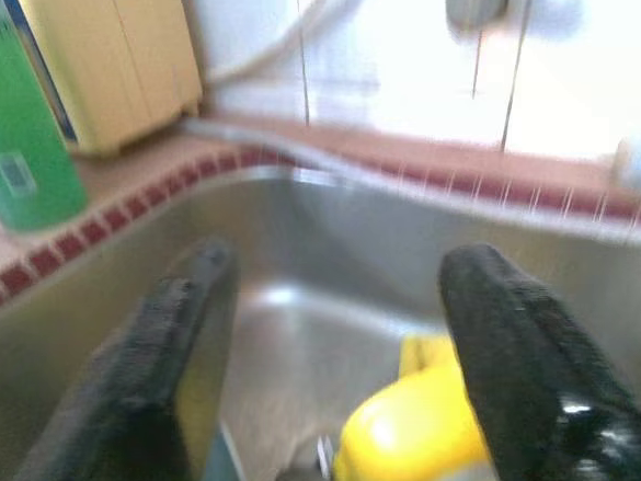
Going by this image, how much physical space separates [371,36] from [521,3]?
4.56 inches

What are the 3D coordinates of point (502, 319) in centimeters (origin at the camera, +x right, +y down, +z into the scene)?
(2.9, 1.3, 7.2)

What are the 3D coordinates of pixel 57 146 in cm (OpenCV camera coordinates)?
(-18.4, -6.6, 30.1)

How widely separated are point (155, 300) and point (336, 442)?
0.997 ft

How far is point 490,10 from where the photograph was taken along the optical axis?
0.890 ft

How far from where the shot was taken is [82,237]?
12.13 inches

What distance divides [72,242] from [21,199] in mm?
44

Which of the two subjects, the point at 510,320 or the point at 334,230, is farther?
the point at 334,230

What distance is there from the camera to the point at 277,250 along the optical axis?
0.42 m

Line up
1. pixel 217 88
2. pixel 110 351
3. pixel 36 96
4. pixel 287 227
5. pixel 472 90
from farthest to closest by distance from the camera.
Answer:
pixel 217 88 > pixel 287 227 > pixel 472 90 > pixel 36 96 > pixel 110 351

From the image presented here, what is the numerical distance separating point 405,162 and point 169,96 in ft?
0.78

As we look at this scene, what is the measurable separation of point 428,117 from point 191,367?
364mm

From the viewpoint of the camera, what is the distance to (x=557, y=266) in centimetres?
29.9

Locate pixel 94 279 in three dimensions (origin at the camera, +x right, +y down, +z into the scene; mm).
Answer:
(-163, 28, 314)

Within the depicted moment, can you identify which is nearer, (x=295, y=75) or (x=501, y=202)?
(x=501, y=202)

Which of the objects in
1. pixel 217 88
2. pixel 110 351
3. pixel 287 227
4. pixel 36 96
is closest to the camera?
pixel 110 351

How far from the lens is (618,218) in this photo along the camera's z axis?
276 mm

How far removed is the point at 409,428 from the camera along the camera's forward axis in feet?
0.81

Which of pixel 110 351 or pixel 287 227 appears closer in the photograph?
pixel 110 351

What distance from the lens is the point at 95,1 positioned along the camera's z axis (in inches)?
13.34

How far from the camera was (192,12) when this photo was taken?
17.53 inches

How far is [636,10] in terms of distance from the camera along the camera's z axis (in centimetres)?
28.4

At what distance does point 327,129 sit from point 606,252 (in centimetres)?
25.6
